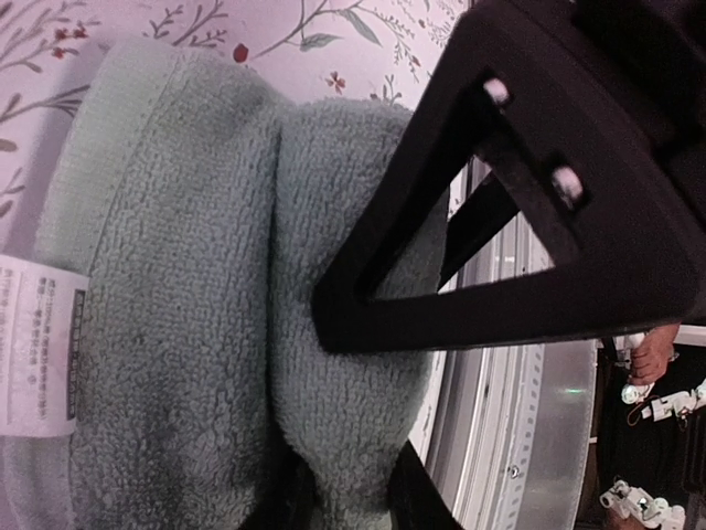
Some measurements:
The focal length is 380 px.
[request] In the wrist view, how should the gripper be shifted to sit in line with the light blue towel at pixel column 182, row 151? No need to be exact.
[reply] Adjust 1 inch to the left and 3 inches up.
